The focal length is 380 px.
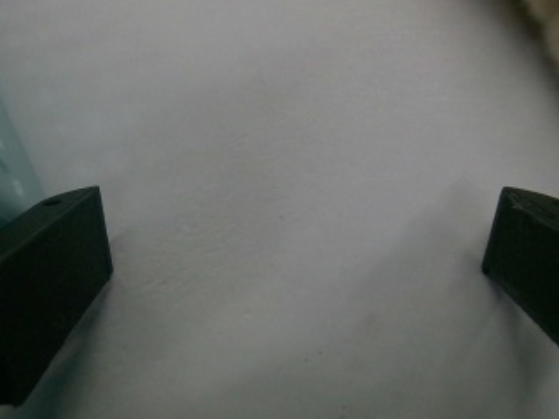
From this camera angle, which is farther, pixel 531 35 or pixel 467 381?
pixel 531 35

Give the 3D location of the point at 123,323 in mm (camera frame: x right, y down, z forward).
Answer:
(-38, 28, 91)

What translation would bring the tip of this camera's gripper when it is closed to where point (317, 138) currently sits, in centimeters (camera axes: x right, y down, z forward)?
(0.3, -2.3, 0.1)

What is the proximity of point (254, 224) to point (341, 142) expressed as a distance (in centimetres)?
3.6

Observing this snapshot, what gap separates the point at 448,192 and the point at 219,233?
64 mm

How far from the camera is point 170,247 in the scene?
3.91 inches

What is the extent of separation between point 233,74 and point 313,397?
97 mm

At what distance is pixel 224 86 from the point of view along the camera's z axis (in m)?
0.121

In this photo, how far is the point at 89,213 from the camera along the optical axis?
76 millimetres

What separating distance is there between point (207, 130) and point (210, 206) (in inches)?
1.01

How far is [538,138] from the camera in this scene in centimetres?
11.4

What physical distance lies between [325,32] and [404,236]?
3.02 inches

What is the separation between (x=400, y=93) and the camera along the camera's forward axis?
120 mm

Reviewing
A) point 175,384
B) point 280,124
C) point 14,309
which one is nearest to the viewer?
point 14,309

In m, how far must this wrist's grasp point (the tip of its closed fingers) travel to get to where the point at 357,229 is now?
0.017

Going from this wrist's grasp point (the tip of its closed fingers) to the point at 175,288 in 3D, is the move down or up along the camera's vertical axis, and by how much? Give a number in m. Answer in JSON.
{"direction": "down", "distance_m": 0.018}

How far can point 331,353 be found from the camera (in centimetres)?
8.9

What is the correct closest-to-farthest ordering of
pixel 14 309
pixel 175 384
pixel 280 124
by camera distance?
1. pixel 14 309
2. pixel 175 384
3. pixel 280 124

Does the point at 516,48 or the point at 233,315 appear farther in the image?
the point at 516,48

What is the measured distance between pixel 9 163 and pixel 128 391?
0.058 metres

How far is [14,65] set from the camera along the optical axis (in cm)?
12.4

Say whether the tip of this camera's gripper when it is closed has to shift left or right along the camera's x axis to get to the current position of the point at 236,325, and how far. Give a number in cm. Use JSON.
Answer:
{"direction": "left", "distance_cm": 1.8}

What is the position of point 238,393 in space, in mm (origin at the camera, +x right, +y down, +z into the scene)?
(-9, 42, 85)

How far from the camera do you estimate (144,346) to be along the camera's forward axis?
8.9 cm

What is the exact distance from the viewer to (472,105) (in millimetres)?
119

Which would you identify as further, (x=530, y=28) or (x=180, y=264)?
(x=530, y=28)

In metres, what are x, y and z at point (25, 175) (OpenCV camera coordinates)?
(-0.060, -0.008, 0.088)
